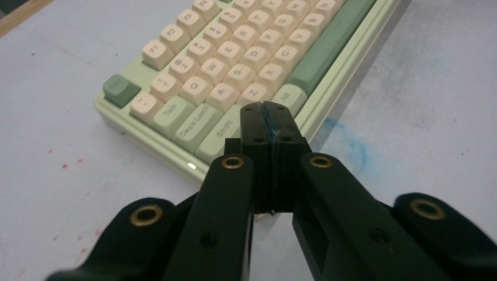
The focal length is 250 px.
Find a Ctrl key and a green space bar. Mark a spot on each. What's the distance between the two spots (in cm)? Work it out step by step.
Ctrl key: at (121, 90), depth ≈ 16.7 cm
Green space bar: at (310, 72), depth ≈ 16.0 cm
Offset across the image ≈ 12.4 cm
Depth offset = 16.7 - 16.0 = 0.7 cm
Total distance = √(offset across the image² + depth offset²) = √(12.4² + 0.7²) = 12.4 cm
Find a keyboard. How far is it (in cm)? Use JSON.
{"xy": [244, 52], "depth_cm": 18.1}
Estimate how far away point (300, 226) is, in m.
0.081
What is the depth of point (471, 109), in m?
0.160
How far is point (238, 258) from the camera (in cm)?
4.8
